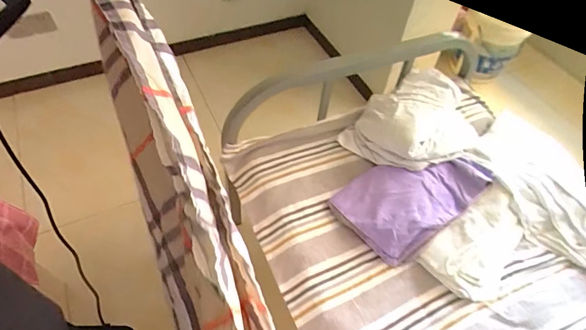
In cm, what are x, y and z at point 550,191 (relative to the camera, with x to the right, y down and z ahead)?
(67.7, 7.0, 99.0)

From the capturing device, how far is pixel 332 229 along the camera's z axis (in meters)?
0.976

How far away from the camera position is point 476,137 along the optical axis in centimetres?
111.1

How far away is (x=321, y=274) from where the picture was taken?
2.976 feet

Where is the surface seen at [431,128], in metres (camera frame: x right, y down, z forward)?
(0.379, -0.100, 1.030)

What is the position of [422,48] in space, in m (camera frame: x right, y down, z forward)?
(0.372, -0.335, 1.085)

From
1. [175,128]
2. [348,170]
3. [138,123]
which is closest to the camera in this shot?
[175,128]

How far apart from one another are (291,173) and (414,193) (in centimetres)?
33.3

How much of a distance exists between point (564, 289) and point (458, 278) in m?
0.270

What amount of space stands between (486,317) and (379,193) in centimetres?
37.2

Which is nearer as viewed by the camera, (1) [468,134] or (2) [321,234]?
(2) [321,234]

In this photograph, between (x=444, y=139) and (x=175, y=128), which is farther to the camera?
(x=444, y=139)

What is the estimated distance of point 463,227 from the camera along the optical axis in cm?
92.9

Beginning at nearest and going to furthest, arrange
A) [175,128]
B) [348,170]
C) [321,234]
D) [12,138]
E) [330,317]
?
[175,128] → [330,317] → [321,234] → [348,170] → [12,138]

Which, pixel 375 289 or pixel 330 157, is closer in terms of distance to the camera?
pixel 375 289

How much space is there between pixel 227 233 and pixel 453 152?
86.9cm

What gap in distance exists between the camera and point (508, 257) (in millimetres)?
938

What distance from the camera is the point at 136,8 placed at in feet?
1.244

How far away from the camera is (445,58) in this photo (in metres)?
1.880

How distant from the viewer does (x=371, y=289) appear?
2.913 ft

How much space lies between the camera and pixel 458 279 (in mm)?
882

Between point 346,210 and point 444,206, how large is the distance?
0.816ft

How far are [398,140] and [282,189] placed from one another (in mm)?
342
